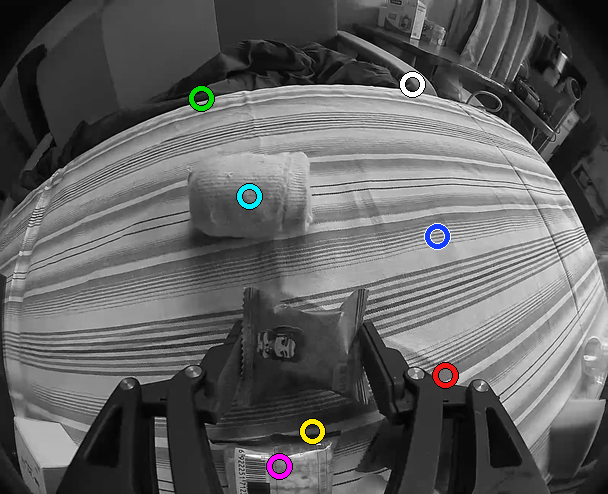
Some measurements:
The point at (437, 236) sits 5.7 inches from the camera.
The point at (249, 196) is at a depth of 4.3 inches.
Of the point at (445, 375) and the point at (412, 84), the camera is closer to the point at (445, 375).
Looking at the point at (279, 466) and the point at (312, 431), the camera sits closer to the point at (279, 466).
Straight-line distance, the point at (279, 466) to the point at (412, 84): 21.7 inches.
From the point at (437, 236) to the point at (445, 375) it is 3.7 inches.
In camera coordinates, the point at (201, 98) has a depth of 9.0 inches.
